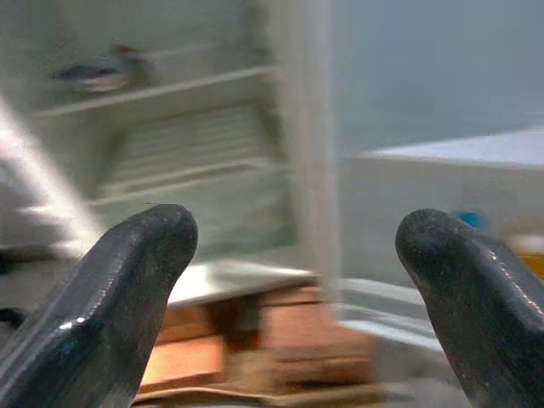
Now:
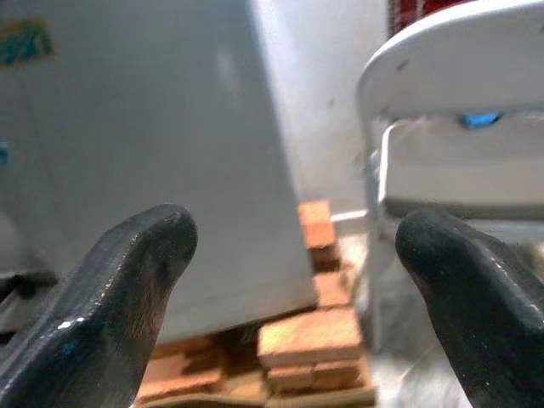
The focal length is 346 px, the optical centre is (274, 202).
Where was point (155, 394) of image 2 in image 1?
hidden
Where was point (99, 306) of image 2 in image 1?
on the gripper
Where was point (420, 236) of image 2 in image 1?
on the gripper
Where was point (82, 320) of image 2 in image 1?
on the gripper
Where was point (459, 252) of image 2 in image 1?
on the gripper
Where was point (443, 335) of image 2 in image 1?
on the gripper
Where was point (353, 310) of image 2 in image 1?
hidden
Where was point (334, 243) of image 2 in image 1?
hidden
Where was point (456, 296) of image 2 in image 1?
on the gripper
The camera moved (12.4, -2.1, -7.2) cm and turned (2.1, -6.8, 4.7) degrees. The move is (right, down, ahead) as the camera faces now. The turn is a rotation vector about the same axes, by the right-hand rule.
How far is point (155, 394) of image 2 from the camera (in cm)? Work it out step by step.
In image 1: hidden, so can't triangulate
Estimated depth ≈ 83.2 cm
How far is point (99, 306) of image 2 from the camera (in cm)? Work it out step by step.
In image 1: it moves with the camera, so can't triangulate
Estimated depth ≈ 5.8 cm
